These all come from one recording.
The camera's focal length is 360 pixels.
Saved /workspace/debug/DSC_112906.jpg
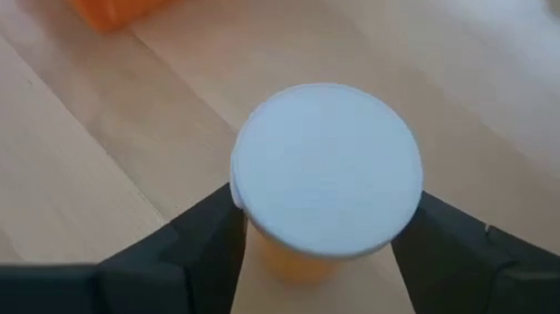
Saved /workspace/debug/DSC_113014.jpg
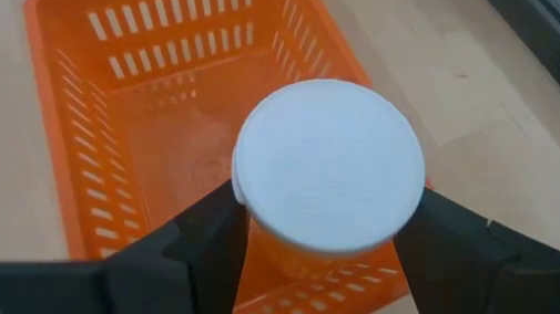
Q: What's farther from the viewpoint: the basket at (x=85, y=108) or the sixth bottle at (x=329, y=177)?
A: The basket
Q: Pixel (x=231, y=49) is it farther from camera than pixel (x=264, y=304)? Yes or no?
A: Yes
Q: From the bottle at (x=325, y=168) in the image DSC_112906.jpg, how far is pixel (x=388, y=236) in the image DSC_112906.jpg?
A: 0.8 inches
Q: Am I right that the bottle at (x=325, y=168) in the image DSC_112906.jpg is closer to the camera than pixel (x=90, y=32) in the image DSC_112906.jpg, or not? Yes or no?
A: Yes
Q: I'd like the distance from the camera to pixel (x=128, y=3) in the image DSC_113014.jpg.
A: 6.1 inches
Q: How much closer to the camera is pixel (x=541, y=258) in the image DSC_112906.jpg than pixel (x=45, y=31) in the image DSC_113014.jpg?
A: 2.9 inches
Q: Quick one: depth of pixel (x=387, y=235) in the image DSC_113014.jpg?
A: 3.3 inches
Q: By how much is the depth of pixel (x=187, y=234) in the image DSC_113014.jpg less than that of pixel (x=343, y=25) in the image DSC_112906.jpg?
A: 5.1 inches
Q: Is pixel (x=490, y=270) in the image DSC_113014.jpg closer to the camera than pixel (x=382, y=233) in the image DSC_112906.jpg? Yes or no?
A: Yes
